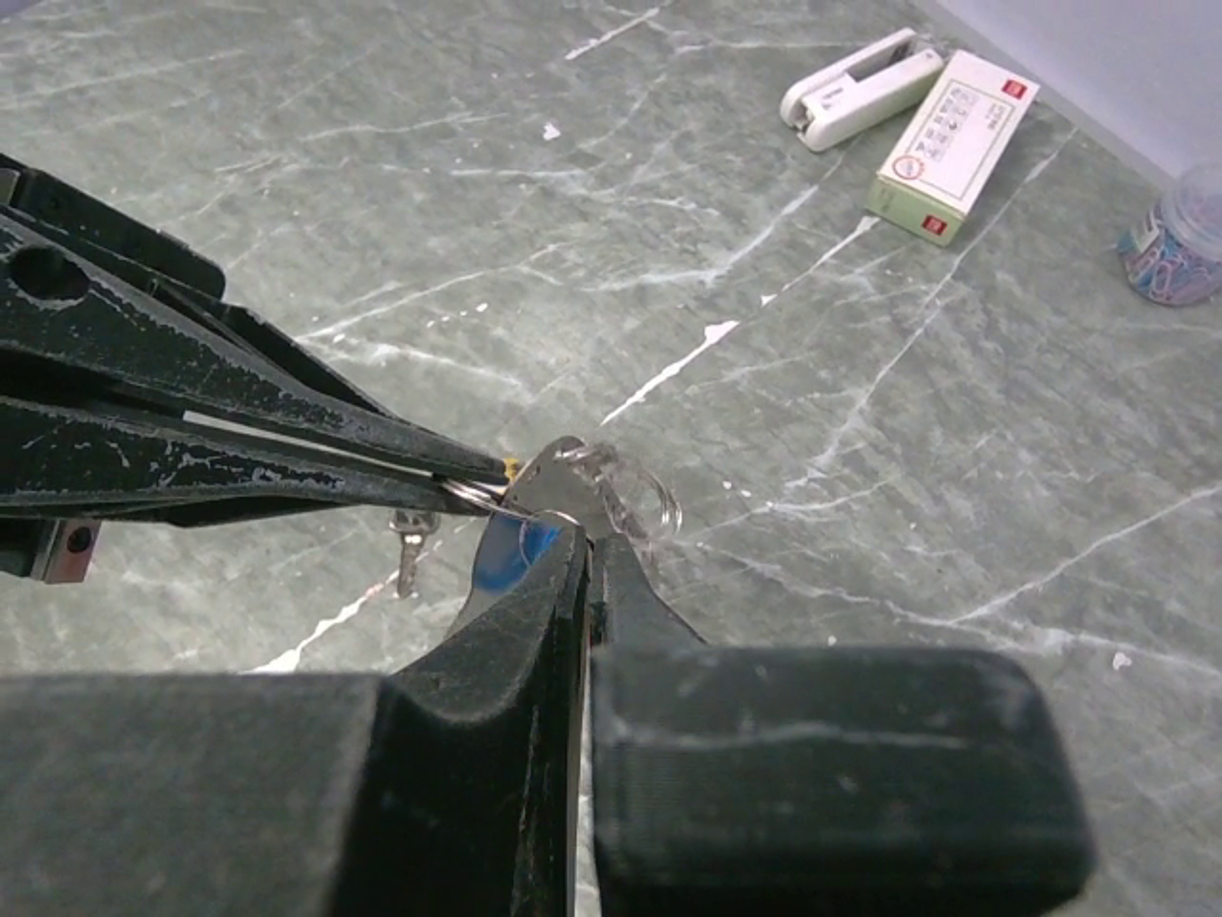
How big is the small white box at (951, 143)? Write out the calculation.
Real span ≈ 11.5 cm
Edges: (904, 227), (995, 66)
Apparent span = √((995 - 904)² + (227 - 66)²) = 185 px
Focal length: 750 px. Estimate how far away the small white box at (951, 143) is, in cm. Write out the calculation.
Depth = focal length · real span / apparent span = 750 · 11.5 / 185 = 46.6 cm
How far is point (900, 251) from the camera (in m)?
0.449
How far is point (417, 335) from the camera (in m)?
0.428
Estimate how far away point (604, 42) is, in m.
0.511
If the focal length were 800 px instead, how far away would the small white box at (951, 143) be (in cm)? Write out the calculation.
Depth = focal length · real span / apparent span = 800 · 11.5 / 185 = 49.7 cm
